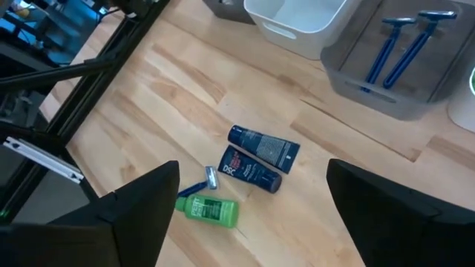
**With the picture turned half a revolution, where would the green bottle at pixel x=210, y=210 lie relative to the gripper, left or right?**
right

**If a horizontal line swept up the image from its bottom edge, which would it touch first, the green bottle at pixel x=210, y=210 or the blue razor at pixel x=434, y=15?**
the green bottle

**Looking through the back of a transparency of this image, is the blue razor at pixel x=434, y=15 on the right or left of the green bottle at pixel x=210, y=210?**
left

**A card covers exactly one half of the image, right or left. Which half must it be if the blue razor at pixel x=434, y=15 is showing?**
left

